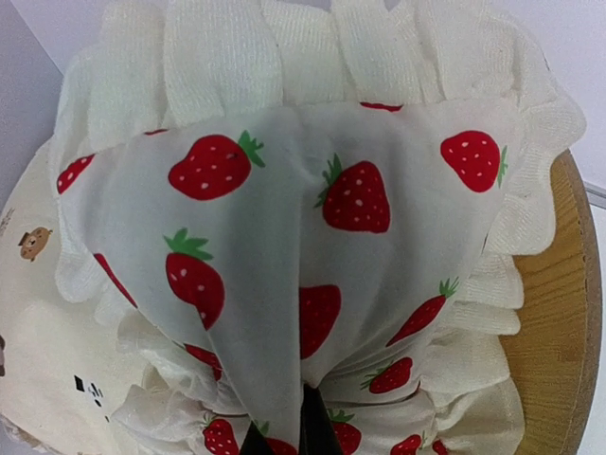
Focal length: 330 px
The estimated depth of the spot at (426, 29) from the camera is 0.102 m.
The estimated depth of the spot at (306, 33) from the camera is 0.104 m.
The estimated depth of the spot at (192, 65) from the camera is 0.105 m.
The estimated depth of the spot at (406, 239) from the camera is 0.093 m.
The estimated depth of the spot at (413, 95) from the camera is 0.111 m.
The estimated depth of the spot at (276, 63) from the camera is 0.106 m.
